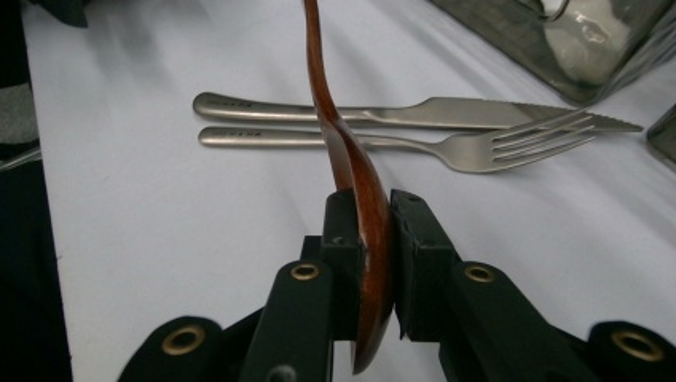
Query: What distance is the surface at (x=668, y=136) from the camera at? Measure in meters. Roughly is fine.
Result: Depth: 0.15 m.
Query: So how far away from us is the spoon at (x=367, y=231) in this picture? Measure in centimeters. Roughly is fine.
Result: The depth is 8 cm.
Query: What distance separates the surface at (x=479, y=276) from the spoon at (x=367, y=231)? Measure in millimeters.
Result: Roughly 25 mm in a straight line.
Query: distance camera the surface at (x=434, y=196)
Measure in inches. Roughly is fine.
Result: 6 in.
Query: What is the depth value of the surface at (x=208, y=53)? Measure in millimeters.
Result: 236 mm from the camera.
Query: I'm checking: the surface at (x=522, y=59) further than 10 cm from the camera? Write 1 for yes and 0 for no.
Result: 1
